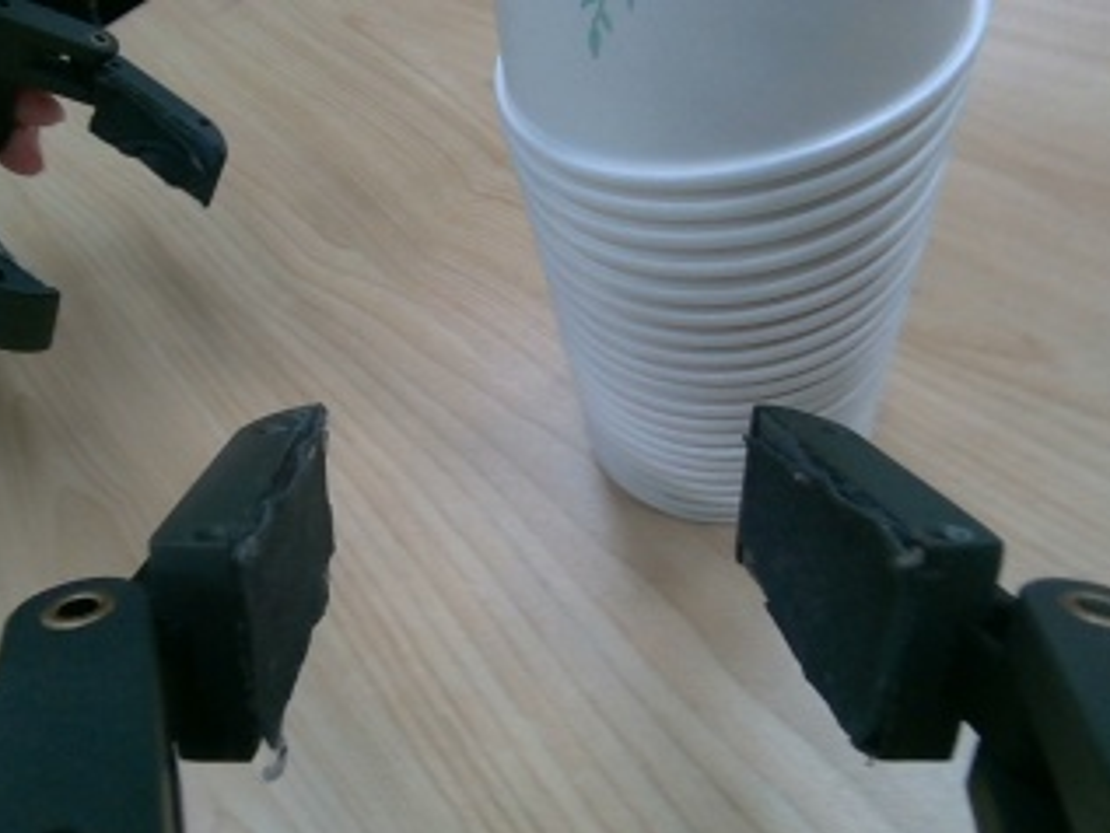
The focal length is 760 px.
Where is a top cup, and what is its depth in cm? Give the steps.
Position in the image: (663, 89)
Endpoints: (505, 91), (940, 91)
Size in pixels = 940 − 505 = 435 px
Actual size ≈ 6.1 cm
Depth = focal length × actual size ÷ size in pixels = 760 × 6.1 ÷ 435 = 10.7 cm
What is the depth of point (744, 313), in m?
0.123
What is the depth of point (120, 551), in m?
0.231
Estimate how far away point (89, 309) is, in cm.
30.5
